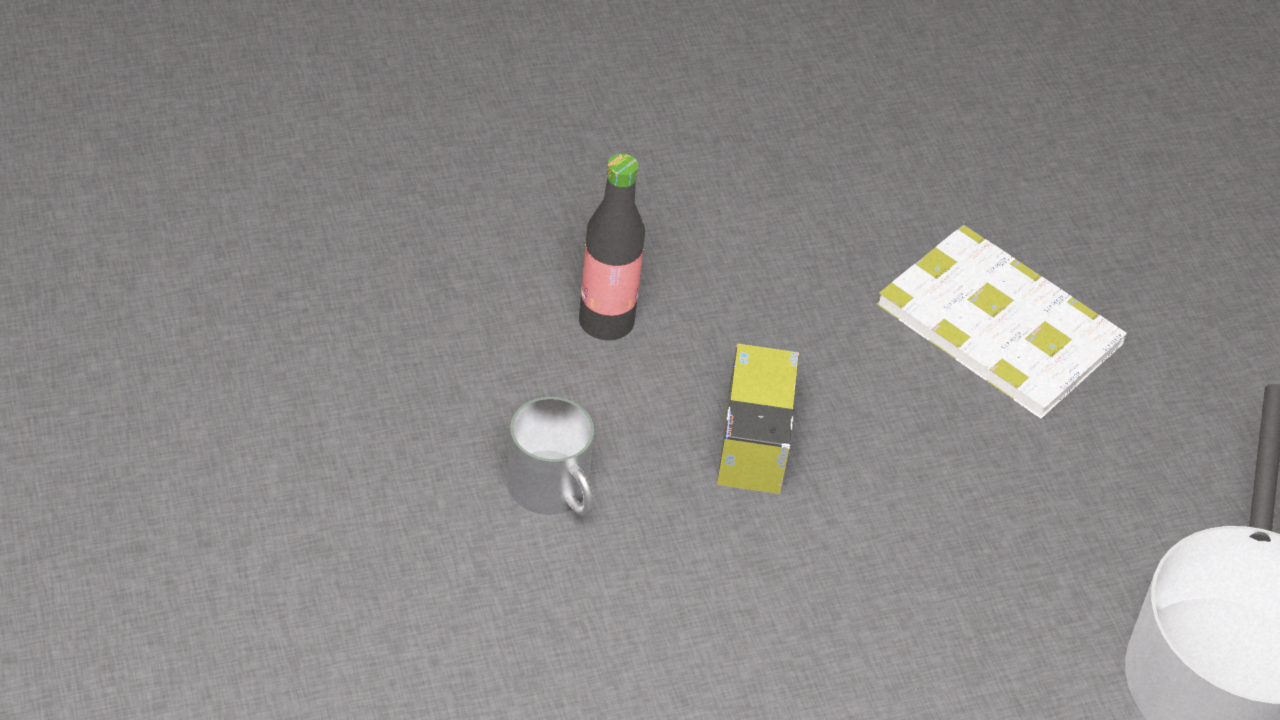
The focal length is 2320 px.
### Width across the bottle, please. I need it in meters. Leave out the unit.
0.06

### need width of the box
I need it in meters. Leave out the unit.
0.06

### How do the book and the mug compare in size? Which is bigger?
book

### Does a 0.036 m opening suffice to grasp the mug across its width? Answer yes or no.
No.

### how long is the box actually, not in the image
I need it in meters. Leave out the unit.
0.15

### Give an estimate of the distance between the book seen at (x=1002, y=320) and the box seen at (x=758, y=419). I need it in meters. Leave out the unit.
0.35

